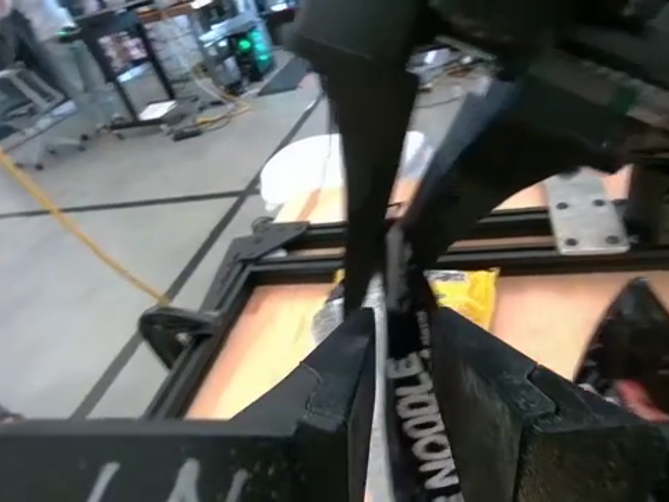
1. distance camera pixel (x=197, y=42)
[feet]
12.4
2. which one closer to camera, pixel (x=379, y=274) or pixel (x=577, y=105)?
pixel (x=577, y=105)
3. Report the depth value at pixel (x=162, y=232). [feet]
7.8
4. In this image, is pixel (x=43, y=20) over 28 ft away from the camera?
No.
